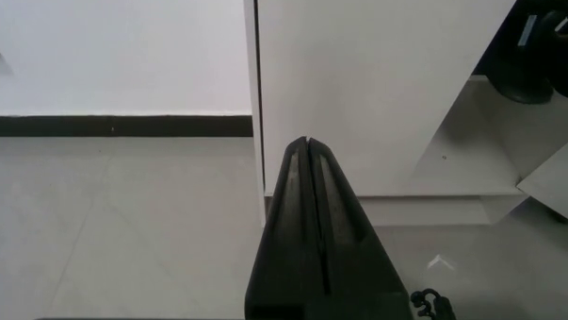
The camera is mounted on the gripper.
Question: Of the spot at pixel (342, 55) and the spot at pixel (231, 46), which has the smaller depth?
Answer: spot at pixel (342, 55)

Question: The spot at pixel (522, 30) to the spot at pixel (255, 230), how far, in millimetres? Leave out the unit.
Answer: 480

Question: How far away from the viewer does the spot at pixel (255, 230) sit, in millimetres? Leave out the unit.
Answer: 581

Question: I need the depth offset of the spot at pixel (551, 289) relative to the spot at pixel (304, 82), please. Use millimetres. Leave out the unit.
Answer: 215

Question: how far away is the spot at pixel (304, 82) from the spot at pixel (231, 46)
Use millimetres. Leave out the unit.
Answer: 275

Question: closer one? the spot at pixel (436, 284) / the spot at pixel (522, 30)
Answer: spot at pixel (522, 30)

